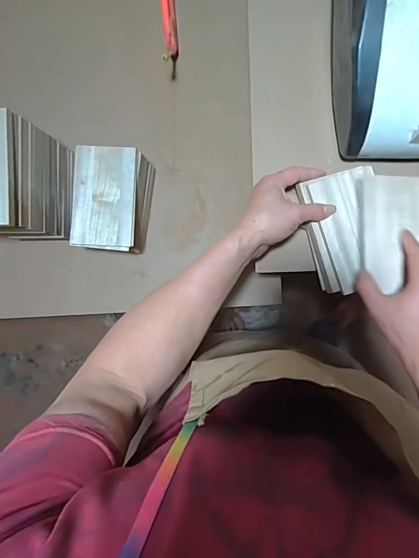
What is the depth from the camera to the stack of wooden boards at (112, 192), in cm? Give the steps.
Edges: (112, 146), (112, 251)
Physical span across the line of sight ≈ 17.9 cm
Span in the image = 251 - 146 = 105 px
Focal length ≈ 370 px
Depth = focal length * physical span / span in the image = 370 * 17.9 / 105 = 63.1 cm
